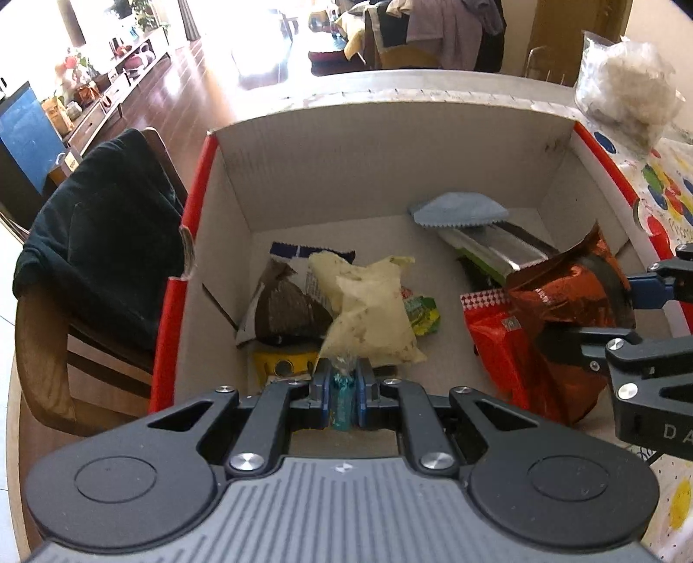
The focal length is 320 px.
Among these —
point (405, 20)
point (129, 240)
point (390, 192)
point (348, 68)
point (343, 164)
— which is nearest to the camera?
point (343, 164)

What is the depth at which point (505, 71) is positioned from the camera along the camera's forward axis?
1.65m

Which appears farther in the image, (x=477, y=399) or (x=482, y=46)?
(x=482, y=46)

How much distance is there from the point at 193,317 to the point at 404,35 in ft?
6.18

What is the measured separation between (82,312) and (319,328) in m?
0.32

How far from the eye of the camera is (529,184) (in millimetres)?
244

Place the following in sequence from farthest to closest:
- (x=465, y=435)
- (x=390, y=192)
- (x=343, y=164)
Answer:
1. (x=390, y=192)
2. (x=343, y=164)
3. (x=465, y=435)

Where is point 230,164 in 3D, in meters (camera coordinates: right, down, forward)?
(-0.078, -0.087, 0.206)

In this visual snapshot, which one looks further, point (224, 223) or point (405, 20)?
point (405, 20)

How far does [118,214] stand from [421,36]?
173.0 cm

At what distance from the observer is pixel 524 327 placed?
0.14 m

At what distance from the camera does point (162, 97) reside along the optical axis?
2.15 meters

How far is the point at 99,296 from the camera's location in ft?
1.02

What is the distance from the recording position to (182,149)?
1.65m

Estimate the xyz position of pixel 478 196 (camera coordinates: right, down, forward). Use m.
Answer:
(0.090, -0.061, 0.197)

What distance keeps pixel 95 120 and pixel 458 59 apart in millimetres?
2455

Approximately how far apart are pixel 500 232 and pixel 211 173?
0.616 feet

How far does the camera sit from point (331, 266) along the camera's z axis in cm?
19.2

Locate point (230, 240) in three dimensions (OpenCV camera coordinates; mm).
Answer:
(-75, -33, 207)

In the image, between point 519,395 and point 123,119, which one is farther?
point 123,119

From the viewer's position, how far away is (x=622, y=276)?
0.12 meters

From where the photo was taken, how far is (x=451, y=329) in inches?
8.60

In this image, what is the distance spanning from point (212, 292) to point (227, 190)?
8.3cm
